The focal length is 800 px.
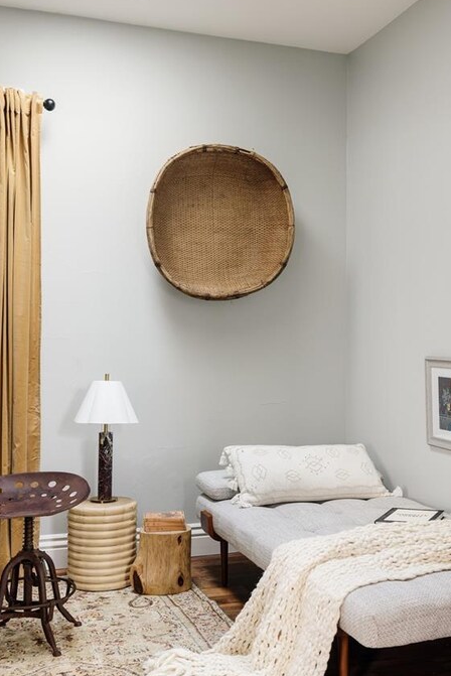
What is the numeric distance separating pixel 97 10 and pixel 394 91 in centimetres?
152

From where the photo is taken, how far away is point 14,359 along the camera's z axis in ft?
12.4

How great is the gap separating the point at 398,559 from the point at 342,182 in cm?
250

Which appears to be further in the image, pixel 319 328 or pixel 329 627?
pixel 319 328

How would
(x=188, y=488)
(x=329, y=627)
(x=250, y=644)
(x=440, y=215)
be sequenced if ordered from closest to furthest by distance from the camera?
(x=329, y=627), (x=250, y=644), (x=440, y=215), (x=188, y=488)

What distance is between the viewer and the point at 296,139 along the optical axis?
4430mm

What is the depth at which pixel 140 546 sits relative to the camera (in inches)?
141

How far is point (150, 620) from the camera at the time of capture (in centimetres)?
323

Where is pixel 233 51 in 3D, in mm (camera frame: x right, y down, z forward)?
(42, -1542, 4311)

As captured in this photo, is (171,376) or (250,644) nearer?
(250,644)

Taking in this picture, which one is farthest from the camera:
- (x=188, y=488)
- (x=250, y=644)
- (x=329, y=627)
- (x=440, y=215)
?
(x=188, y=488)

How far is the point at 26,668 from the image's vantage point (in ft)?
9.06

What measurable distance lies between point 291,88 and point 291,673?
122 inches

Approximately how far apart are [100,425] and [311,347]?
123cm

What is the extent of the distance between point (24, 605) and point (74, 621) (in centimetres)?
25

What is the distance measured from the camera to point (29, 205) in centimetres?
385

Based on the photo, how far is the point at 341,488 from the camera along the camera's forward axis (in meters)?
3.74

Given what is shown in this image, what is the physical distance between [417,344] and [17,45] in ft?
7.94

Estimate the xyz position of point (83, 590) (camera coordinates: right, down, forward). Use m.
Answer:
(-0.64, 1.14, 3.62)

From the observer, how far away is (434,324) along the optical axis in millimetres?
3611

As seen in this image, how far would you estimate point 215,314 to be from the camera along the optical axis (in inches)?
168

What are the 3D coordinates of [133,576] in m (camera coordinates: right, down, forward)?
(-0.41, 1.07, 3.61)

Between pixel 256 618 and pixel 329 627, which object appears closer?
pixel 329 627
